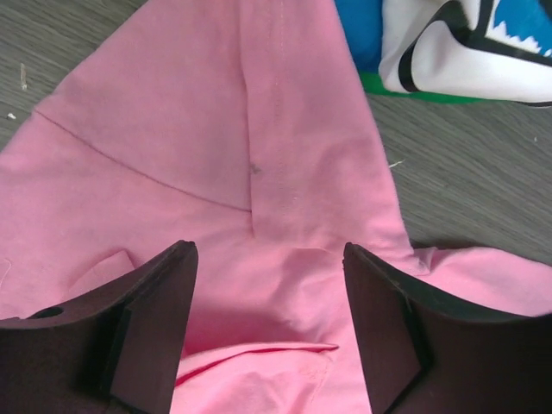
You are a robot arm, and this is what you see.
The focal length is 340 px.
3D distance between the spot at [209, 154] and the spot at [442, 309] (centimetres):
13.1
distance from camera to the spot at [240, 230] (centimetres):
18.8
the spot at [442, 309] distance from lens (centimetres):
7.5
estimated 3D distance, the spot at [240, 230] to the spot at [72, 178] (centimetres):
8.6
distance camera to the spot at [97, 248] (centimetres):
17.0
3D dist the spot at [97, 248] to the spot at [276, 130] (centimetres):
11.0
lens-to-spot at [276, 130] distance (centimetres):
17.9
